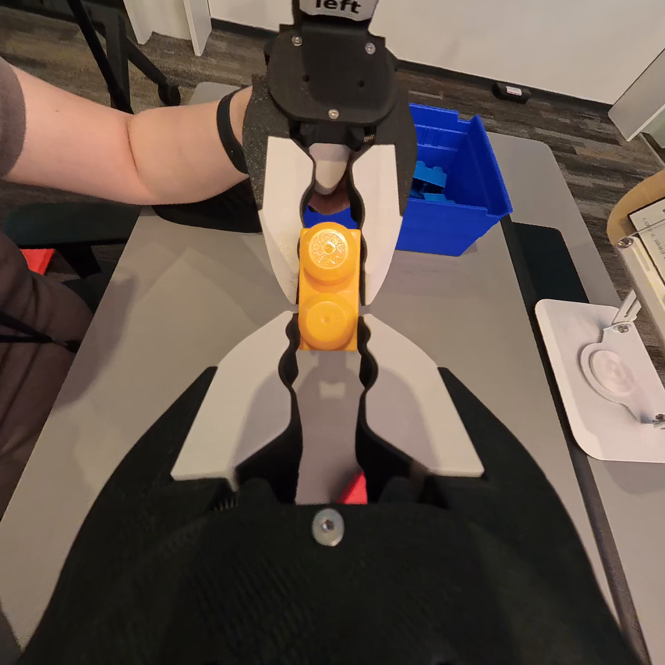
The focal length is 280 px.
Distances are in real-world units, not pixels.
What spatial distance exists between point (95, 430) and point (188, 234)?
265 millimetres

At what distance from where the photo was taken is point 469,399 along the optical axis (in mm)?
82

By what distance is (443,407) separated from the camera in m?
0.079

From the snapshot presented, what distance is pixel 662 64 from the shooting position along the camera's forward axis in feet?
6.881

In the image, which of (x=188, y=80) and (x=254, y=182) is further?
(x=188, y=80)

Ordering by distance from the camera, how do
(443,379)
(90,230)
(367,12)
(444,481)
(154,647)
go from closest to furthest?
(154,647) → (444,481) → (443,379) → (367,12) → (90,230)

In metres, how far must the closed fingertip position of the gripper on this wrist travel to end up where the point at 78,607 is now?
0.119

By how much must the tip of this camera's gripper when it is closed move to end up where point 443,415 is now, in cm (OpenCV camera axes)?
(3.2, 2.9, -6.8)

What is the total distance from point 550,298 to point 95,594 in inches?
21.93

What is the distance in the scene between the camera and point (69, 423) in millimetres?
279

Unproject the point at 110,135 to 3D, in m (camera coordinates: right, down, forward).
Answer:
(-0.242, -0.215, 0.305)

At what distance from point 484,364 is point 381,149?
1.028 feet

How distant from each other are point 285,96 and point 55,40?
293.4 cm

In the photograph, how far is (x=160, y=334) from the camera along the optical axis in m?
0.329

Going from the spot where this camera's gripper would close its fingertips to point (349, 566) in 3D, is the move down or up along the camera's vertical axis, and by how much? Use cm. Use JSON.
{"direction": "down", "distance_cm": 4.5}

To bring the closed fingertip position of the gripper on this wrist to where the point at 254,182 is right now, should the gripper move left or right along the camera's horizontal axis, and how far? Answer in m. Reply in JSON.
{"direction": "left", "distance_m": 0.042}

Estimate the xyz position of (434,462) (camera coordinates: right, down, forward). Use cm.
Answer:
(2.4, 3.0, 6.5)

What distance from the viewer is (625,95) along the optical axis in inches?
91.74

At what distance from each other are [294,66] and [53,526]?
1.303ft

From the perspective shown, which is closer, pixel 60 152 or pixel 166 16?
pixel 60 152

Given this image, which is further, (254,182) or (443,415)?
(254,182)

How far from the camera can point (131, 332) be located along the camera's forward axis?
1.069 ft

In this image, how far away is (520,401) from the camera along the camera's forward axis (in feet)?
1.175

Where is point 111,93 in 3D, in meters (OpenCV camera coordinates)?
(-0.554, -0.598, 0.698)

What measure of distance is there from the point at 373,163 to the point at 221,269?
278 mm

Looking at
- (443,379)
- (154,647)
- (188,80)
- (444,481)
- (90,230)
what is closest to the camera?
(154,647)

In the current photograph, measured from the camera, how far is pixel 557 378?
1.229 ft
